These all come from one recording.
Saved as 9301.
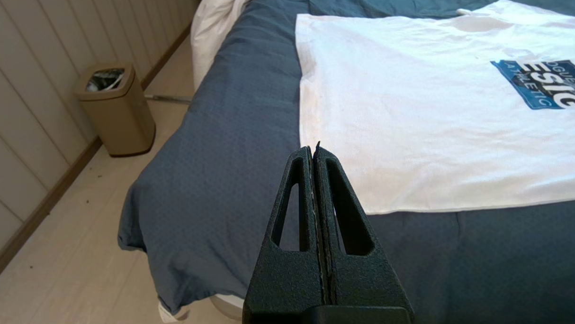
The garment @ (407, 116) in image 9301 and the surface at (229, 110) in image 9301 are 0.241 m apart.
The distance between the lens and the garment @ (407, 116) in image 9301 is 0.422 m.
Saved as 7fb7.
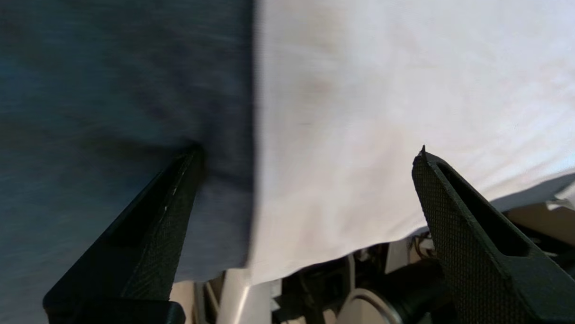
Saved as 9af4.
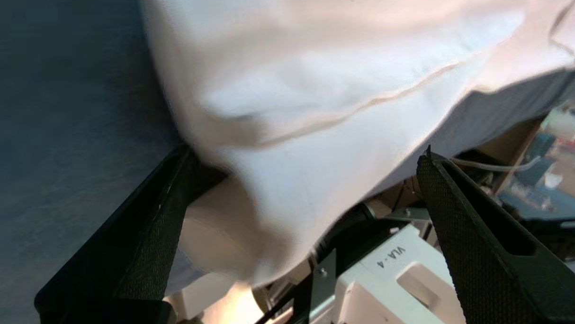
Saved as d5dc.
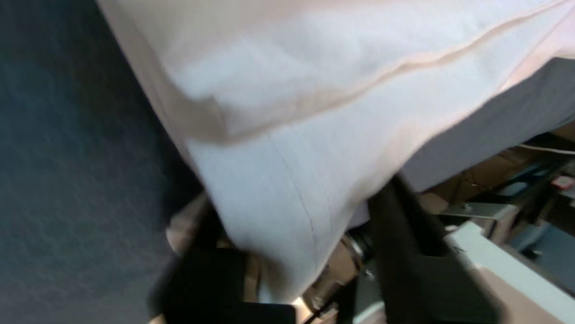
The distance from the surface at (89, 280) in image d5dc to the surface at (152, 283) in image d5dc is 0.028 m.
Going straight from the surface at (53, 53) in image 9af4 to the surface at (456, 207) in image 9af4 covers 0.118 m.
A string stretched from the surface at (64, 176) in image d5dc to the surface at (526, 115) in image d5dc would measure 0.341 m.
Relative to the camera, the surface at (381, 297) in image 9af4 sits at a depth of 0.436 m.
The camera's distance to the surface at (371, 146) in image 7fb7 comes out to 0.141 m.
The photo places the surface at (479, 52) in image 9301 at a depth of 0.548 m.
